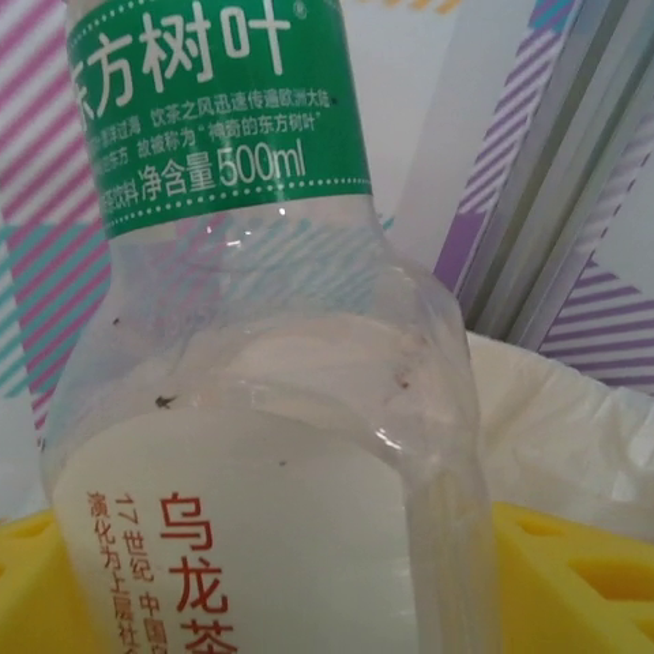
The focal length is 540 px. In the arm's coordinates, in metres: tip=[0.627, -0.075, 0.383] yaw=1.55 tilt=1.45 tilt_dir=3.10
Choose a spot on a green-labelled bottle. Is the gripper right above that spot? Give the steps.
Green-labelled bottle: at (245, 342)
Going straight down, the gripper lands at: (287, 530)
Gap right in the picture ~ -0.012 m
Gap up in the picture ~ -0.003 m
Picture right, in the arm's axes = (cos(yaw), sin(yaw)) = (cos(1.55), sin(1.55)) = (0.021, 1.000)
Picture up, in the arm's axes = (-sin(yaw), cos(yaw)) = (-1.000, 0.021)
Move = gap right * picture right + gap up * picture up = -0.012 * (0.021, 1.000) + (-0.003) * (-1.000, 0.021) = (0.003, -0.012) m
Target = tip + move = (0.627, -0.075) + (0.003, -0.012) = (0.630, -0.087) m
Distance to move = sqrt(0.003**2 + (-0.012)**2) = 0.012 m
Lined up (within 0.02 m)? 0.012 < 0.02, so yes
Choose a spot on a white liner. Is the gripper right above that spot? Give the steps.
White liner: at (585, 424)
Going straight down, the gripper lands at: (287, 530)
Gap right in the picture ~ 0.149 m
Gap up in the picture ~ 0.118 m
Picture right, in the arm's axes = (cos(yaw), sin(yaw)) = (cos(1.55), sin(1.55)) = (0.021, 1.000)
Picture up, in the arm's axes = (-sin(yaw), cos(yaw)) = (-1.000, 0.021)
Move = gap right * picture right + gap up * picture up = 0.149 * (0.021, 1.000) + 0.118 * (-1.000, 0.021) = (-0.115, 0.151) m
Target = tip + move = (0.627, -0.075) + (-0.115, 0.151) = (0.512, 0.076) m
Distance to move = sqrt((-0.115)**2 + 0.151**2) = 0.190 m
Lined up (within 0.02 m)? 0.190 >= 0.02, so no
